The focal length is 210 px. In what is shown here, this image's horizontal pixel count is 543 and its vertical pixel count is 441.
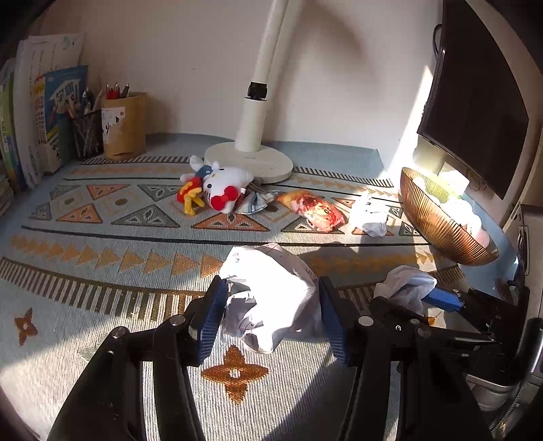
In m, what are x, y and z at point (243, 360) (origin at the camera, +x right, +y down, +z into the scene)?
(-0.017, 0.091, 0.120)

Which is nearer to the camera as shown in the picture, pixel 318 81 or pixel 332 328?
pixel 332 328

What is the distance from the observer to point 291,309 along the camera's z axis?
0.281 ft

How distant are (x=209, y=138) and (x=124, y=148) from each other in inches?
6.98

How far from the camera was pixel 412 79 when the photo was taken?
337 millimetres

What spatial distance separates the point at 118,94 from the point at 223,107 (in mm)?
214

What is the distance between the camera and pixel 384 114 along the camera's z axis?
0.41 metres

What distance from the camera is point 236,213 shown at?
0.797ft

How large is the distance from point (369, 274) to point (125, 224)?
10.80 inches

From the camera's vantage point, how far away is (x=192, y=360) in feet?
0.20

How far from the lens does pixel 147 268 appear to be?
158 millimetres

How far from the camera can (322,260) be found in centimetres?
21.1

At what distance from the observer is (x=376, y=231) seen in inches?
9.60

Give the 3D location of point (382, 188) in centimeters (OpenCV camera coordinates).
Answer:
(25.9, -8.7, 41.9)

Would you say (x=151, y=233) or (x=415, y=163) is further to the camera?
(x=415, y=163)

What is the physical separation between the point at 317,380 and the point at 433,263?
25.9 centimetres

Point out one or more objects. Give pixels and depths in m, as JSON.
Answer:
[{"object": "mat", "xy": [102, 271], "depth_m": 0.140}, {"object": "white paper ball", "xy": [272, 295], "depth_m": 0.087}]

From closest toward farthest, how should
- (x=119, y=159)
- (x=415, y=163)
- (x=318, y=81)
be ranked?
(x=119, y=159) → (x=318, y=81) → (x=415, y=163)
